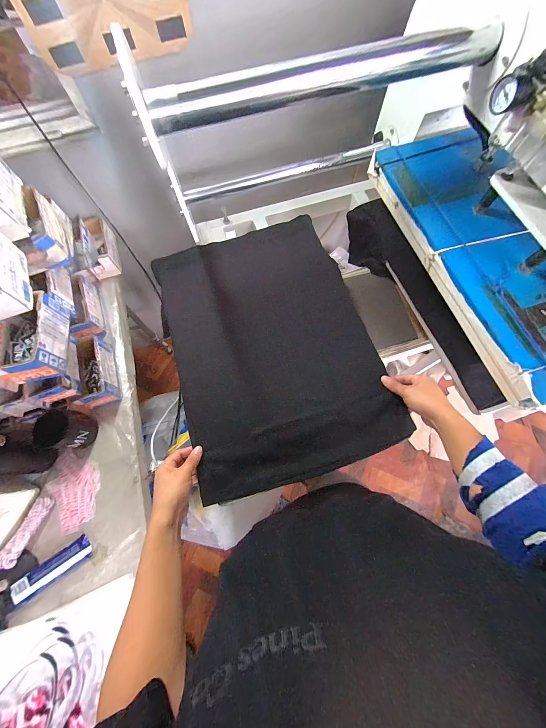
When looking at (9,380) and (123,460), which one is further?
(123,460)

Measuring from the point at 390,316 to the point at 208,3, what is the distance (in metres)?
0.949

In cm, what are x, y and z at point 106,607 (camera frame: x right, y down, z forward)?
(-34.5, 50.6, 55.6)

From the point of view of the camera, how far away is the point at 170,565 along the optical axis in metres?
0.396

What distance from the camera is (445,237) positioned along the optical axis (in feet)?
1.753

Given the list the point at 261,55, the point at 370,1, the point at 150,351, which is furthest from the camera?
the point at 150,351

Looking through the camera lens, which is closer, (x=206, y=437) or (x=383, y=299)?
(x=206, y=437)

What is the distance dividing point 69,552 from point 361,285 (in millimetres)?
959

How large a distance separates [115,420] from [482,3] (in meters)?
1.099

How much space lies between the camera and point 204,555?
0.764m

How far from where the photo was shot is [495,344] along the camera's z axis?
467 mm

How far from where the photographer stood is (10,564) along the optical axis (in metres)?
0.565

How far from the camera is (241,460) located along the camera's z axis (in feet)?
1.746

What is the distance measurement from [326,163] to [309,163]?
0.160 feet

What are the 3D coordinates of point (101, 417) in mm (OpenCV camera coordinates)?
(-436, 137, 682)

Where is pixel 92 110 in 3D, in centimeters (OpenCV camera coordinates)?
(-42.2, -59.4, 62.9)

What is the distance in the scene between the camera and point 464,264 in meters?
0.514

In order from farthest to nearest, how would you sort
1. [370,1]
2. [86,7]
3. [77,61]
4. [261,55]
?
[261,55], [370,1], [77,61], [86,7]

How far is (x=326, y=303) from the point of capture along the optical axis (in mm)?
626

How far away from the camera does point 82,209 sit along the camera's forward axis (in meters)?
0.862

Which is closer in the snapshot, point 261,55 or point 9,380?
point 9,380

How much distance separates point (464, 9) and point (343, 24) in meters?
0.400

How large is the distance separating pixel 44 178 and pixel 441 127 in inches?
42.24
